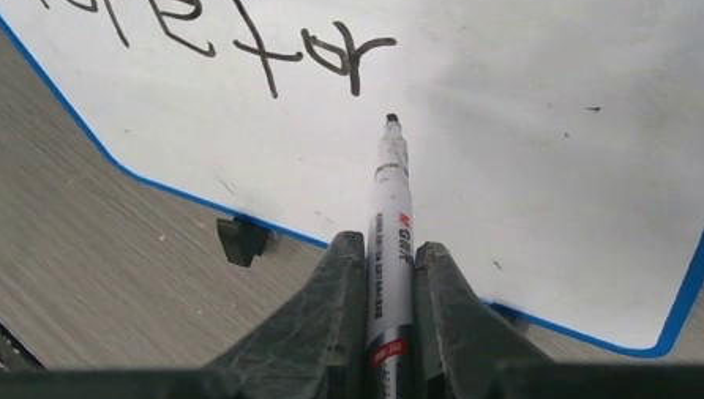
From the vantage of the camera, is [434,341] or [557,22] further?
[557,22]

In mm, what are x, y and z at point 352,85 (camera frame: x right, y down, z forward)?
(1, -37, 224)

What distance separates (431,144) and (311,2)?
0.063 metres

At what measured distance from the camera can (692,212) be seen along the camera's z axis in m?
0.195

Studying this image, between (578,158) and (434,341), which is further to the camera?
(578,158)

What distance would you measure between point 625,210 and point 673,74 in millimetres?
59

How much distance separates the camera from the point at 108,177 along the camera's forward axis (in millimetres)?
429

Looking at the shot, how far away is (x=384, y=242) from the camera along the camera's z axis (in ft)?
0.443

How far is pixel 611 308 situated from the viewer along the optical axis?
0.845 ft

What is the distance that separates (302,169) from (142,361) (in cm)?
21.0

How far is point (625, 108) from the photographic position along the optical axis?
17.6cm

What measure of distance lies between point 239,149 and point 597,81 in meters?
0.166

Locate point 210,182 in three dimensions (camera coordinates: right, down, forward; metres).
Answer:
(-0.069, -0.009, 0.343)

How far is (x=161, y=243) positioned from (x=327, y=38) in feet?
0.794

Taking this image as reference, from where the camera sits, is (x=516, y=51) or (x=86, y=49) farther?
(x=86, y=49)

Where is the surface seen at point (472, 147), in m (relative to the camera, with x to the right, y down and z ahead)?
(0.040, -0.017, 0.221)

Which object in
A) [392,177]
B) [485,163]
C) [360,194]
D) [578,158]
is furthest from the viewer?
[360,194]

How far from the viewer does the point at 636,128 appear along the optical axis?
0.180 meters

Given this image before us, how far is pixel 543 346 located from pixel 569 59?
0.186 meters

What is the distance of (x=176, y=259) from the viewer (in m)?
0.411

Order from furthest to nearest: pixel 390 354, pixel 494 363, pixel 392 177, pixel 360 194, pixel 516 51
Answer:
pixel 360 194 → pixel 516 51 → pixel 392 177 → pixel 390 354 → pixel 494 363

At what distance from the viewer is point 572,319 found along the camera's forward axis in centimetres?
28.0

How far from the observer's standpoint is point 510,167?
8.68 inches
